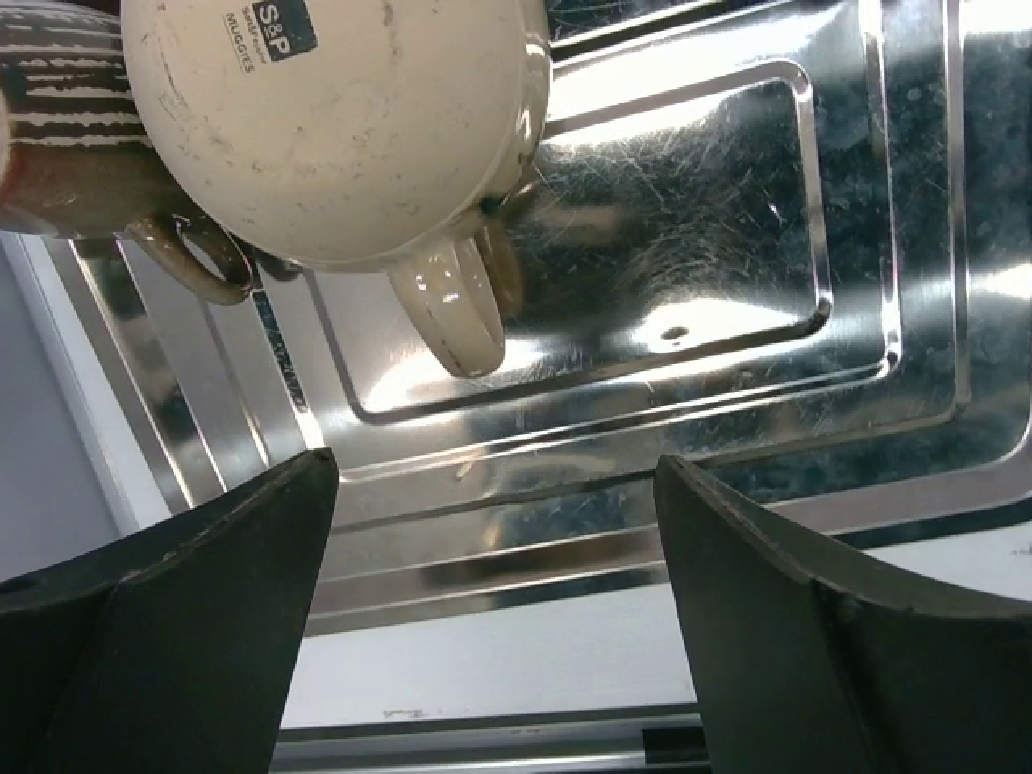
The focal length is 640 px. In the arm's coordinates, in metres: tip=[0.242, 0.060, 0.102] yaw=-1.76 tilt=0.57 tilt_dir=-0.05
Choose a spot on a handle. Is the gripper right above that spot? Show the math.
Handle: pixel (442, 286)
Going straight down, the gripper lands at: (523, 363)
Error right in the image ≈ -0.015 m
Error up in the image ≈ 0.038 m
Image right, in the arm's axes = (cos(yaw), sin(yaw)) = (cos(-1.76), sin(-1.76)) = (-0.188, -0.982)
Image up, in the arm's axes = (-sin(yaw), cos(yaw)) = (0.982, -0.188)
Move = error right * image right + error up * image up = -0.015 * (-0.188, -0.982) + 0.038 * (0.982, -0.188) = (0.040, 0.008) m
Target = tip + move = (0.242, 0.060) + (0.040, 0.008) = (0.282, 0.068) m
Distance to move = sqrt(0.040^2 + 0.008^2) = 0.041 m
Lined up (within 0.02 m)? 0.041 >= 0.02, so no
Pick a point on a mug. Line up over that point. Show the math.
Mug: pixel (352, 136)
Going straight down, the gripper lands at: (523, 363)
Error right in the image ≈ -0.029 m
Error up in the image ≈ 0.073 m
Image right, in the arm's axes = (cos(yaw), sin(yaw)) = (cos(-1.76), sin(-1.76)) = (-0.188, -0.982)
Image up, in the arm's axes = (-sin(yaw), cos(yaw)) = (0.982, -0.188)
Move = error right * image right + error up * image up = -0.029 * (-0.188, -0.982) + 0.073 * (0.982, -0.188) = (0.077, 0.015) m
Target = tip + move = (0.242, 0.060) + (0.077, 0.015) = (0.319, 0.075) m
Distance to move = sqrt(0.077^2 + 0.015^2) = 0.078 m
Already lined up (within 0.02 m)? 0.078 >= 0.02, so no
